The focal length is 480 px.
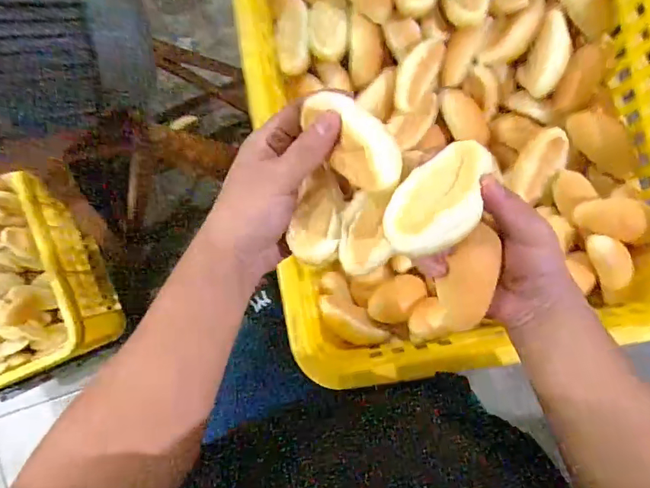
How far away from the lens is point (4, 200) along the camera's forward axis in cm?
96.9

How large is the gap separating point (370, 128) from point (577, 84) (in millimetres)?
344

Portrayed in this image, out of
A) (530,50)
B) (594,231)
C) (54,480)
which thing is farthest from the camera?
(530,50)

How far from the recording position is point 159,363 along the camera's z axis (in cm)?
31.3

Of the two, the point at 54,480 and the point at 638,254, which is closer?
the point at 54,480

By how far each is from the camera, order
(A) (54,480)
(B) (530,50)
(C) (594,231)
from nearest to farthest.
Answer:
(A) (54,480), (C) (594,231), (B) (530,50)

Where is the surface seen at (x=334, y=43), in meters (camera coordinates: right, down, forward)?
(0.011, -0.218, 0.519)

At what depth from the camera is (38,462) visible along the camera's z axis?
0.264 metres

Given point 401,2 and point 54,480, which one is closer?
point 54,480

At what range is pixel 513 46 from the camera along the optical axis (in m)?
0.523

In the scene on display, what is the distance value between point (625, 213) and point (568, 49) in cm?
18.4

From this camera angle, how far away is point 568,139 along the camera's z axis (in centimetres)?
52.7

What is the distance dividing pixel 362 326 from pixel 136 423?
0.886 ft

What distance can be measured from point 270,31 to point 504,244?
1.277ft

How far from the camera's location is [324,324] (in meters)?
0.520

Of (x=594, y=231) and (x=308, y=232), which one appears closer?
(x=308, y=232)

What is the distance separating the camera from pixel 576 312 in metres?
0.309

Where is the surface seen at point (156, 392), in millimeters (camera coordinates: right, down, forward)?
(-107, 95, 309)

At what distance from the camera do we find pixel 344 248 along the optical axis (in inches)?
12.65

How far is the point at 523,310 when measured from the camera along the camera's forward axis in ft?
1.061

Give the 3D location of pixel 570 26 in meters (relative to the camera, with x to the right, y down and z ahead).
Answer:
(0.257, -0.228, 0.490)

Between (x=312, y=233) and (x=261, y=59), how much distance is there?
0.241 meters

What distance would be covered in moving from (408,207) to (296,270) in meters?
0.215
